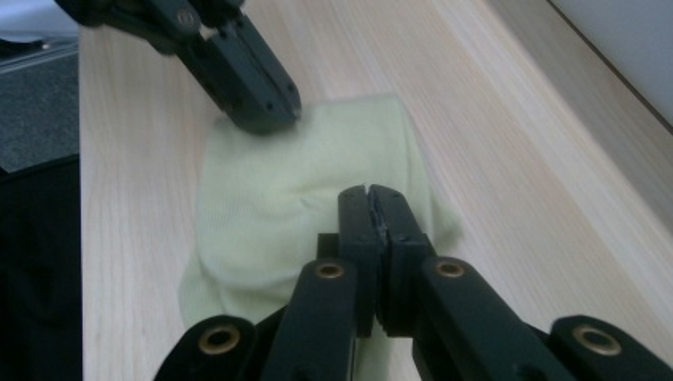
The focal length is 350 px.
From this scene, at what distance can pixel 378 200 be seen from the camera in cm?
8.6

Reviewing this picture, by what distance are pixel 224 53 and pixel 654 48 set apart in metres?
0.169

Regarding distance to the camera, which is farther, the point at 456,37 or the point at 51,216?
the point at 51,216

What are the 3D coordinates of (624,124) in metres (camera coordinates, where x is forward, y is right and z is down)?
(0.152, 0.128, -0.029)

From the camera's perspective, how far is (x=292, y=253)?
0.396 ft

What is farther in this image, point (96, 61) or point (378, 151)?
point (96, 61)

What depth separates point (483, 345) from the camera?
0.047 m

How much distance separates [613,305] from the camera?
0.393 ft

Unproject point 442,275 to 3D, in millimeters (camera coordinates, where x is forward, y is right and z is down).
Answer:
(62, 19, 15)

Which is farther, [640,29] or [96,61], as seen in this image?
[96,61]

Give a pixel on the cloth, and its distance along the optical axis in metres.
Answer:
(270, 197), 0.141 metres

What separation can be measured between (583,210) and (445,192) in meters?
0.054

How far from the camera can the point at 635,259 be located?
0.126 metres

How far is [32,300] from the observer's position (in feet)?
0.633

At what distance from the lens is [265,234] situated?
5.28 inches

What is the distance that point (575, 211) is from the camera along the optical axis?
0.135 m

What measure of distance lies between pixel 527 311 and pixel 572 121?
0.090 metres

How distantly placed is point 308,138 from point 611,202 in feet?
0.414
